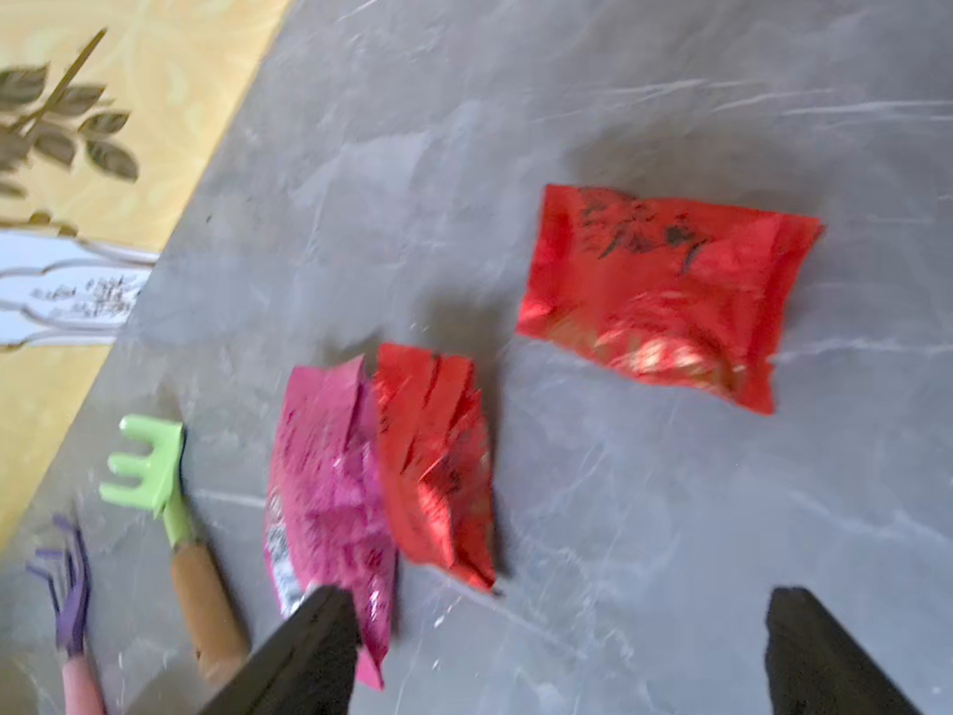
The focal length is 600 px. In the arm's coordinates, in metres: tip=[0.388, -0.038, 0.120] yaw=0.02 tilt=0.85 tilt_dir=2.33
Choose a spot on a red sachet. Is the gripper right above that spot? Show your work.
Red sachet: pixel (659, 286)
Spot straight below the gripper: (774, 492)
Error right in the picture ~ -0.020 m
Error up in the picture ~ 0.057 m
Picture right, in the arm's axes = (cos(yaw), sin(yaw)) = (cos(0.02), sin(0.02)) = (1.000, 0.020)
Picture up, in the arm's axes = (-sin(yaw), cos(yaw)) = (-0.020, 1.000)
Move = error right * picture right + error up * picture up = -0.020 * (1.000, 0.020) + 0.057 * (-0.020, 1.000) = (-0.021, 0.057) m
Goal = tip + move = (0.388, -0.038) + (-0.021, 0.057) = (0.367, 0.019) m
Length of the move = sqrt((-0.021)**2 + 0.057**2) = 0.061 m
Lined up (within 0.02 m)? 0.061 >= 0.02, so no
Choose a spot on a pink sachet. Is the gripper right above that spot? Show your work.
Pink sachet: pixel (327, 524)
Spot straight below the gripper: (774, 492)
Error right in the picture ~ -0.186 m
Error up in the picture ~ -0.031 m
Picture right, in the arm's axes = (cos(yaw), sin(yaw)) = (cos(0.02), sin(0.02)) = (1.000, 0.020)
Picture up, in the arm's axes = (-sin(yaw), cos(yaw)) = (-0.020, 1.000)
Move = error right * picture right + error up * picture up = -0.186 * (1.000, 0.020) + (-0.031) * (-0.020, 1.000) = (-0.185, -0.035) m
Goal = tip + move = (0.388, -0.038) + (-0.185, -0.035) = (0.203, -0.073) m
Length of the move = sqrt((-0.185)**2 + (-0.035)**2) = 0.188 m
Lined up (within 0.02 m)? 0.188 >= 0.02, so no
